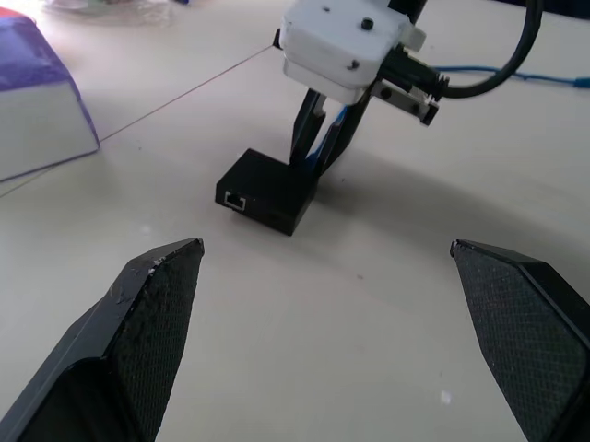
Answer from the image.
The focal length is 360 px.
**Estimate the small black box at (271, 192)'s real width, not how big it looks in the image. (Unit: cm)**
5.4 cm

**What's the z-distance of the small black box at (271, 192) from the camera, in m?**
0.218 m

